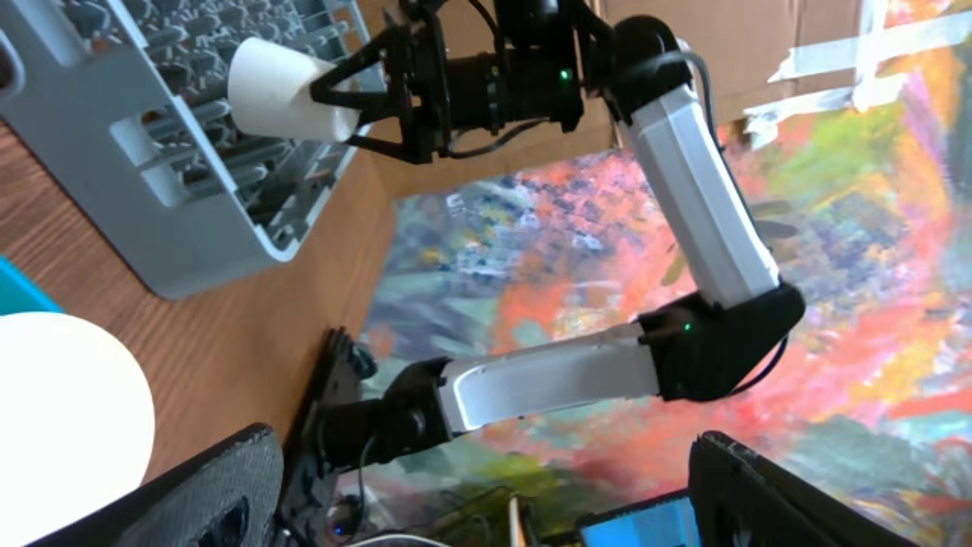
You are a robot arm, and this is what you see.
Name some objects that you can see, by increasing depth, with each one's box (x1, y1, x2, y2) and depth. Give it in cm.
gray dish rack: [0, 0, 369, 299]; 29.8 cm
colorful painted cloth: [366, 43, 972, 545]; 104.6 cm

